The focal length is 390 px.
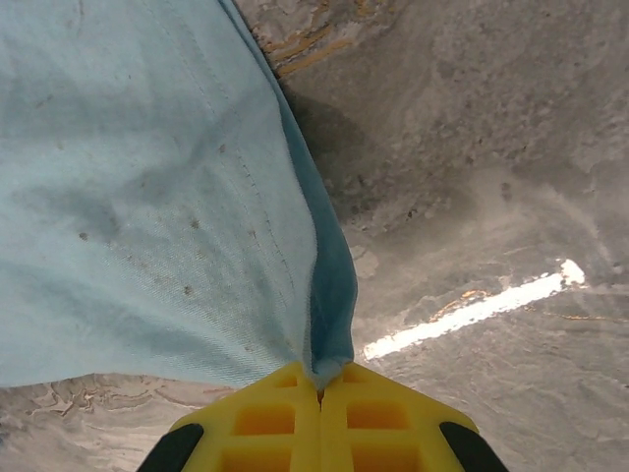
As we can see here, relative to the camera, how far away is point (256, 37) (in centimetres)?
11.1

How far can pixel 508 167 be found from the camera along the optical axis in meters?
0.099

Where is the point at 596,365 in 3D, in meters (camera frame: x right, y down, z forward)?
(0.082, 0.038, 0.111)

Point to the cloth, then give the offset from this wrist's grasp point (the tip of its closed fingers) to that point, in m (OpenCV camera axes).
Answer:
[148, 187], offset (-0.062, -0.053, 0.047)

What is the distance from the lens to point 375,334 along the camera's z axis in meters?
0.138

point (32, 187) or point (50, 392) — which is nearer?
point (32, 187)

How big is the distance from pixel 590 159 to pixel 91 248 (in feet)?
0.580

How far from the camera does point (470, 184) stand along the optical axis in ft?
0.342

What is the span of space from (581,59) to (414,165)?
44 millimetres

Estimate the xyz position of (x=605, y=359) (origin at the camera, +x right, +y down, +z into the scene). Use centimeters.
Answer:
(8.3, 3.5, 10.9)

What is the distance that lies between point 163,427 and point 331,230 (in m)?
0.193

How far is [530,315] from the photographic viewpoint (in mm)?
112

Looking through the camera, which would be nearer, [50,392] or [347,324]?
[347,324]

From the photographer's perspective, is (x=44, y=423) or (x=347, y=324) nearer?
(x=347, y=324)

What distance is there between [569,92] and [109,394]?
28.1cm

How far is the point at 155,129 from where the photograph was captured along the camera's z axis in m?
0.129

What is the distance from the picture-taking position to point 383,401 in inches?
2.82

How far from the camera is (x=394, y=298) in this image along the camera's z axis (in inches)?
5.07
